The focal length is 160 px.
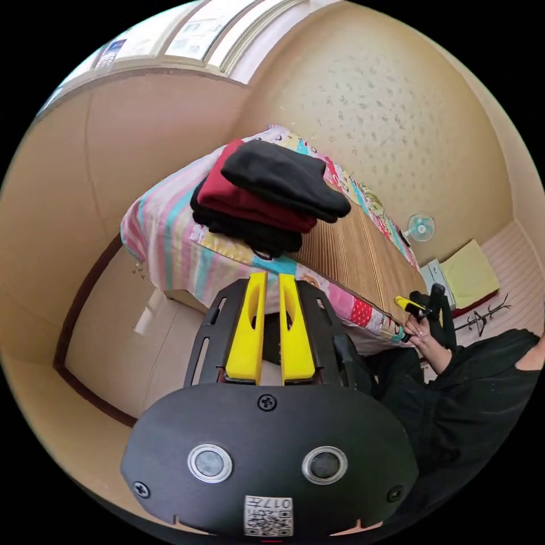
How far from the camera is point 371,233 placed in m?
0.928

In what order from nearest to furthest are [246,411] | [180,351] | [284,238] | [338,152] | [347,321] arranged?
[246,411] → [284,238] → [347,321] → [180,351] → [338,152]

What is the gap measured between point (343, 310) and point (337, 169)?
1606 mm

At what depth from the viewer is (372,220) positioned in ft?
3.628

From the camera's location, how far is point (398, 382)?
54.4 centimetres

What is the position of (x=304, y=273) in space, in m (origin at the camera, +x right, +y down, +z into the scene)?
(0.077, -0.016, 0.418)

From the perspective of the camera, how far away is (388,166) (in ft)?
4.181

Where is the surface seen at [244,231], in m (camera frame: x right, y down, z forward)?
(-0.064, -0.101, 0.332)

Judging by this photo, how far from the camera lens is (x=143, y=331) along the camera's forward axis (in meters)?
0.665

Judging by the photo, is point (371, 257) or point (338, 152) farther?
point (338, 152)

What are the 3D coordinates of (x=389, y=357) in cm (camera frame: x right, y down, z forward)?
(68.0, 46.1, 73.6)

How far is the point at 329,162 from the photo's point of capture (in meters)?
1.395

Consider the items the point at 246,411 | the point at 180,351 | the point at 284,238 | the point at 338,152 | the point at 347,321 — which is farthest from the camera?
the point at 338,152

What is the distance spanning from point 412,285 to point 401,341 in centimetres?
73.6

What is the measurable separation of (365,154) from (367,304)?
176.9cm

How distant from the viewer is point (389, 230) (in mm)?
1395

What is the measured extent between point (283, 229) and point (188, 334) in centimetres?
78.6

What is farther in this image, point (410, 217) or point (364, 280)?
point (410, 217)

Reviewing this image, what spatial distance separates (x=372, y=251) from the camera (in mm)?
783

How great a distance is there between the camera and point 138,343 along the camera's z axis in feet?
2.048

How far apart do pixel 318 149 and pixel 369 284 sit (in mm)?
1649

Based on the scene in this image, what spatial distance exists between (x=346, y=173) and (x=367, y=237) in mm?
1178

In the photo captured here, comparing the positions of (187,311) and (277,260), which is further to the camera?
(187,311)
